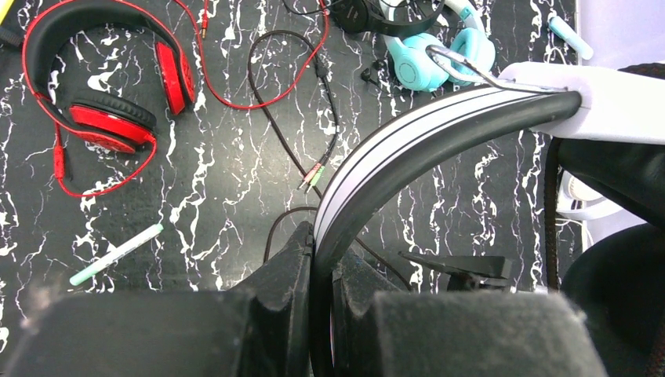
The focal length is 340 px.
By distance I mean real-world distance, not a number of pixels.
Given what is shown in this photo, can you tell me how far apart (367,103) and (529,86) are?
1.551 feet

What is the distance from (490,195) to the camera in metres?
0.610

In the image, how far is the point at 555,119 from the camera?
86 millimetres

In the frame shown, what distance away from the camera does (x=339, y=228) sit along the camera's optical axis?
0.318 ft

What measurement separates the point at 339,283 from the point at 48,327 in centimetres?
6.1

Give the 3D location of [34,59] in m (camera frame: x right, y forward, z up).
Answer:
(-0.342, 0.392, 0.155)

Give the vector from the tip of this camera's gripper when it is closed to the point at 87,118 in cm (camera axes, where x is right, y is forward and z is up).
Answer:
(-25.9, 21.7, 9.7)

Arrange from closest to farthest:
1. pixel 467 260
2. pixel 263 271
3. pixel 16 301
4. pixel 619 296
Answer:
1. pixel 263 271
2. pixel 619 296
3. pixel 467 260
4. pixel 16 301

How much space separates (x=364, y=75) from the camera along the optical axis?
0.544 meters

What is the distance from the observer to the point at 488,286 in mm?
380

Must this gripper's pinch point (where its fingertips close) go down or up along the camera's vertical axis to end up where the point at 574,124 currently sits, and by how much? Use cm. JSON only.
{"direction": "up", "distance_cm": 3.5}

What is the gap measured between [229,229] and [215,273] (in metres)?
0.064

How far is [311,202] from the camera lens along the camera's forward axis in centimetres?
51.6

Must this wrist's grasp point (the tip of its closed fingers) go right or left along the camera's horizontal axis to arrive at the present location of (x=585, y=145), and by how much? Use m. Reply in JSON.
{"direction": "right", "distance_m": 0.097}

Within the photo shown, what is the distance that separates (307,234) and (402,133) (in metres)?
0.052

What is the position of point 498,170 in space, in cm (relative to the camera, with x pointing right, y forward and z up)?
(31.5, 61.8, 4.0)

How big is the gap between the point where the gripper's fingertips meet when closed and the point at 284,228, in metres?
0.360

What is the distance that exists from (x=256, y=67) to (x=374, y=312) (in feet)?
1.697

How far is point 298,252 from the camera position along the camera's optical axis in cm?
10.6

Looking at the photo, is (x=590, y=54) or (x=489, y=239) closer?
(x=489, y=239)

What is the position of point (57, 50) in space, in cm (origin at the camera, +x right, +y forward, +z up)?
(-34.0, 42.3, 17.8)

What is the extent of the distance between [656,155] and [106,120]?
440mm

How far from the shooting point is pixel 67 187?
42.6 cm

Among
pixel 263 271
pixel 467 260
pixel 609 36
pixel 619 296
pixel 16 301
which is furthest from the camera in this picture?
pixel 609 36

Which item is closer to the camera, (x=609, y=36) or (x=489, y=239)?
(x=489, y=239)

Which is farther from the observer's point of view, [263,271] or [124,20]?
[124,20]

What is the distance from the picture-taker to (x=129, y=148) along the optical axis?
400 millimetres
